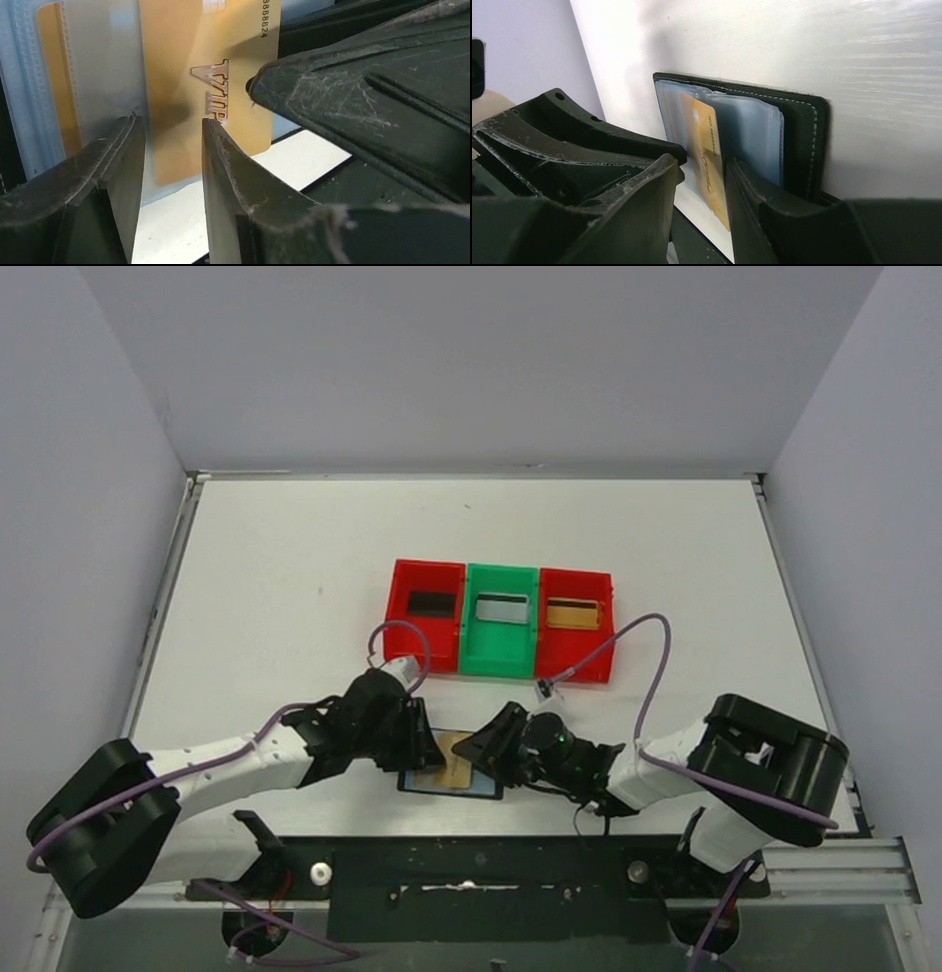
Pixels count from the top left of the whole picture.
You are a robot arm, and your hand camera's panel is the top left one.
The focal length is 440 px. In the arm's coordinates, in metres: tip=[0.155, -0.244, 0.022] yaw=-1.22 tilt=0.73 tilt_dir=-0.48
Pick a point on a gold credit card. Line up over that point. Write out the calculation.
Gold credit card: pixel (208, 57)
Spot straight below the gripper: (157, 114)
Gap right in the picture ~ 0.020 m
Gap up in the picture ~ 0.018 m
Picture right, in the arm's axes = (cos(yaw), sin(yaw)) = (cos(-1.22), sin(-1.22)) = (0.344, -0.939)
Picture up, in the arm's axes = (-sin(yaw), cos(yaw)) = (0.939, 0.344)
Move = gap right * picture right + gap up * picture up = 0.020 * (0.344, -0.939) + 0.018 * (0.939, 0.344) = (0.024, -0.013) m
New position = tip + move = (0.155, -0.244) + (0.024, -0.013) = (0.179, -0.257) m
Distance to move = sqrt(0.024**2 + (-0.013)**2) = 0.027 m
Lined up to begin with (within 0.02 m)? 0.027 >= 0.02, so no
